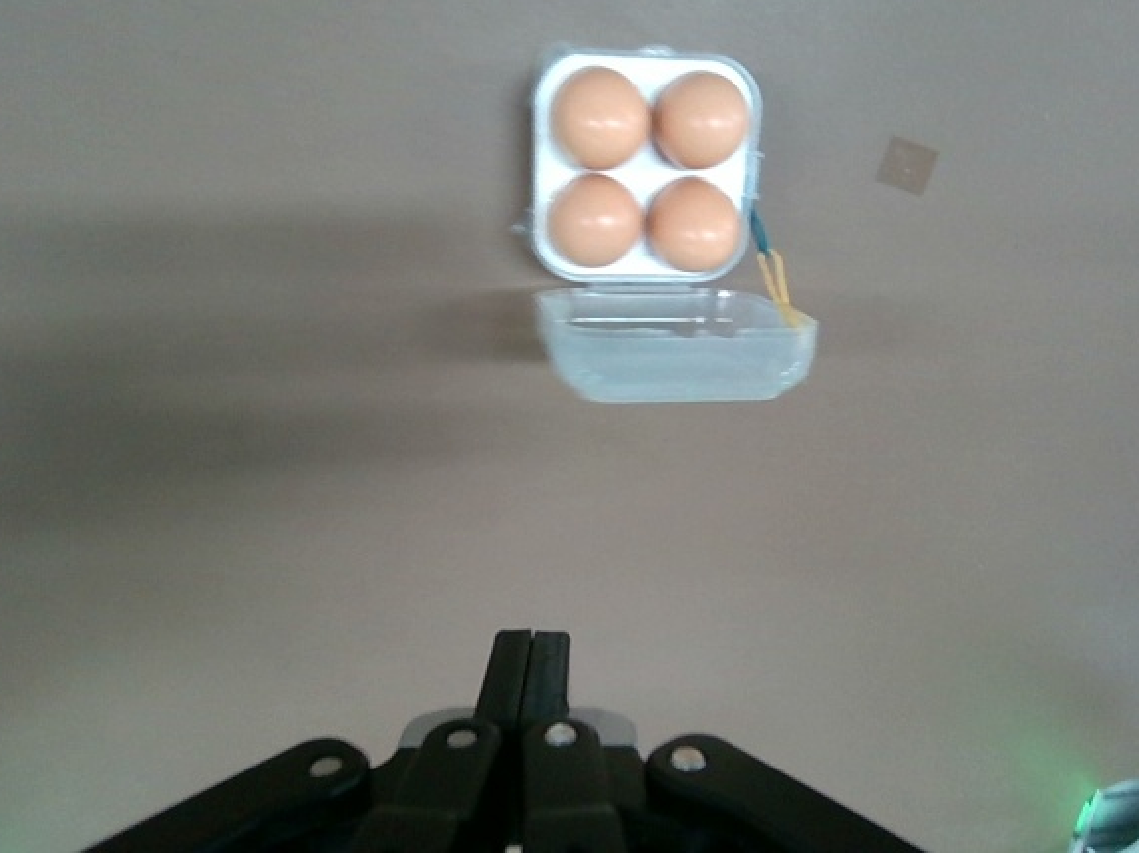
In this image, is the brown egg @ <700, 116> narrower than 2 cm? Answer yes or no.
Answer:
No.
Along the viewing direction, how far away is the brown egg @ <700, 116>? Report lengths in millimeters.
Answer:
Around 323 mm.
